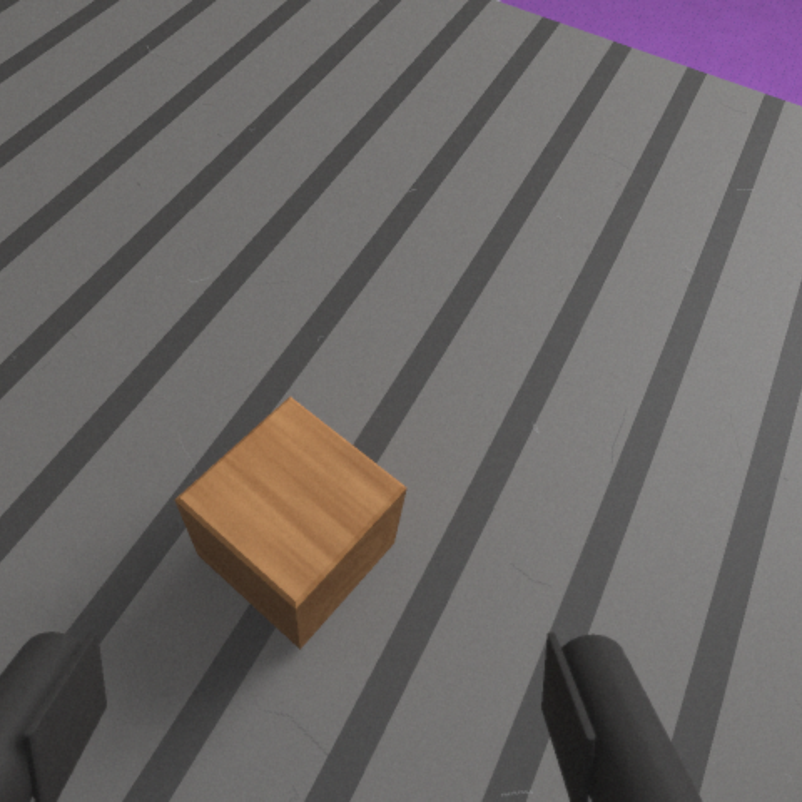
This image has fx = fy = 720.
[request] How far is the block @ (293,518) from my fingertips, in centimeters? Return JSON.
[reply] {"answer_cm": 4.8}
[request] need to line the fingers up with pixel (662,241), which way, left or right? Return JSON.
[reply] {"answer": "right"}
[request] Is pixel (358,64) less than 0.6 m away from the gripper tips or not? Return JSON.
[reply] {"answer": true}
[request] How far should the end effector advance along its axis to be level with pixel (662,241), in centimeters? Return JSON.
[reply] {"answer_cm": 18.3}
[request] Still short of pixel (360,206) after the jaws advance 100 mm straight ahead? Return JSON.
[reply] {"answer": true}
